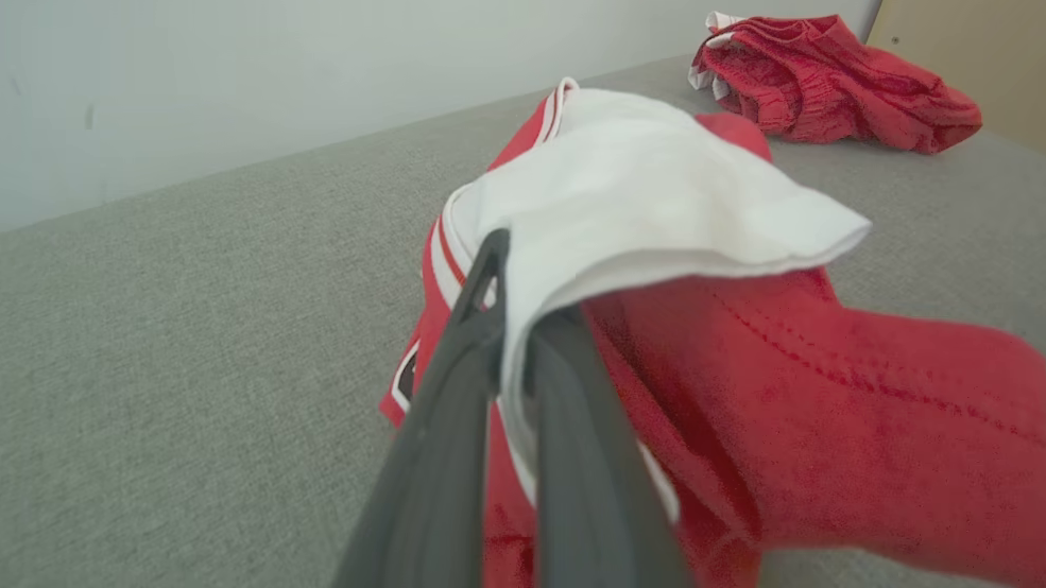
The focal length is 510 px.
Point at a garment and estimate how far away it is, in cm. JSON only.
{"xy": [821, 87], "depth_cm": 31.9}
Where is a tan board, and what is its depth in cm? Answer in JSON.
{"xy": [1033, 5], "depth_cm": 80.7}
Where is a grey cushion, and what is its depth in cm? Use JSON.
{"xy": [108, 374], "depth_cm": 18.4}
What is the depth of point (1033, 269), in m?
0.26
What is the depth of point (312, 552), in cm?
14.3
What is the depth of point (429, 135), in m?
0.34
